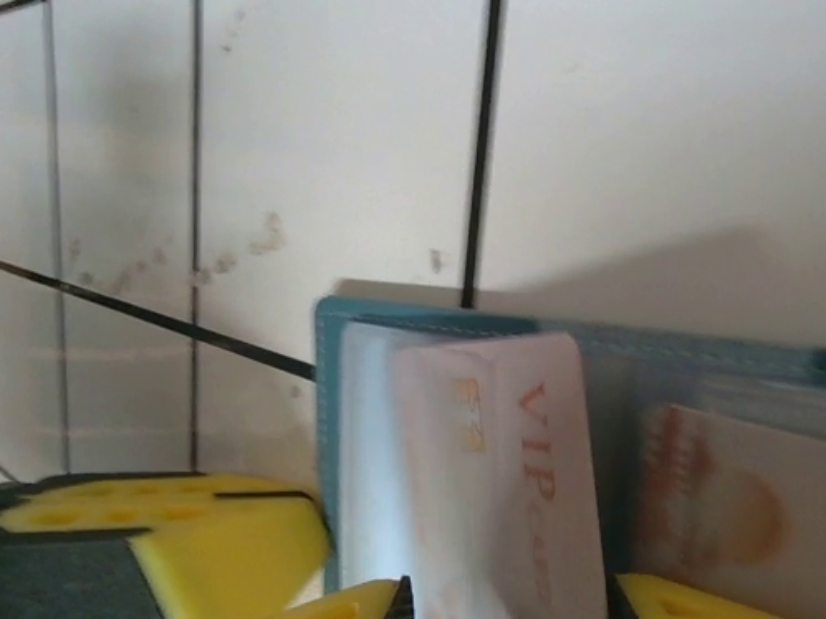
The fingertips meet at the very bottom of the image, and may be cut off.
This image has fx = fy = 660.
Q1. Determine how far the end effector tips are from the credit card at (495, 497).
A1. Approx. 16mm.

